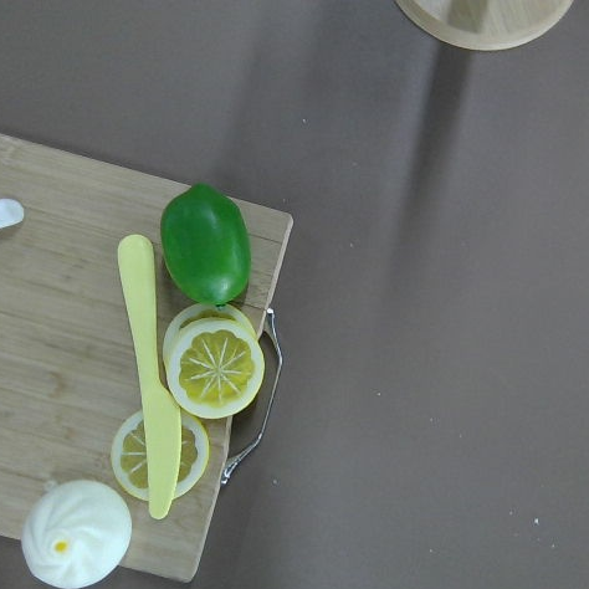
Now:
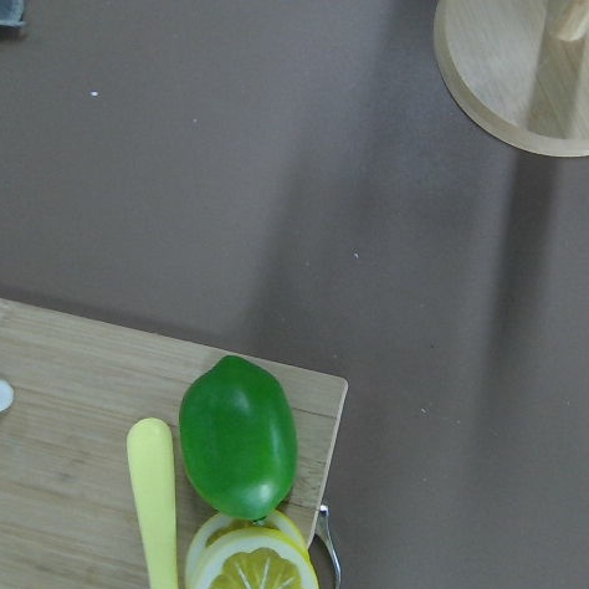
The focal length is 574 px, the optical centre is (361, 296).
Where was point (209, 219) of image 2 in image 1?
[183, 83]
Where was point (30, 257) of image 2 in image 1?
[32, 107]
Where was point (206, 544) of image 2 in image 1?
[180, 327]
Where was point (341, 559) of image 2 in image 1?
[282, 351]
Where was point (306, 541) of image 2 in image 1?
[256, 331]
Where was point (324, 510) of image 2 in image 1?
[271, 312]
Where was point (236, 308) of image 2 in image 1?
[205, 158]
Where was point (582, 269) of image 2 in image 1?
[483, 141]
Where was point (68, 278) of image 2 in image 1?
[65, 126]
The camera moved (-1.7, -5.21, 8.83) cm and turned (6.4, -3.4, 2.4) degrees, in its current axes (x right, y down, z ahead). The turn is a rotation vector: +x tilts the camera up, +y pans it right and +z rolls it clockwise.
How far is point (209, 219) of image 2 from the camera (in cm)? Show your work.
Match in image 1: (183, 83)
Lens distortion: small
Without the rotation = (183, 83) rotated by (-6.4, 3.4, -2.4) degrees = (218, 163)
Shift in y = 163 - 219 = -56 px
Pixels from centre = 163 - 296 = -133 px
Depth = (focal length · move down - pixels from centre · move ahead) / shift = (574 · (-5.21) - (-133) · 8.83) / (-56) = (-2990.54 - (-1174.39)) / (-56) = -1816.15 / (-56) = 32.4 cm
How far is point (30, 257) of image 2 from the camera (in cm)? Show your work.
Match in image 1: (32, 107)
Lens distortion: small
Without the rotation = (32, 107) rotated by (-6.4, 3.4, -2.4) degrees = (78, 193)
Shift in y = 193 - 257 = -64 px
Pixels from centre = 193 - 296 = -103 px
Depth = (focal length · move down - pixels from centre · move ahead) / shift = (574 · (-5.21) - (-103) · 8.83) / (-64) = (-2990.54 - (-909.49)) / (-64) = -2081.05 / (-64) = 32.5 cm
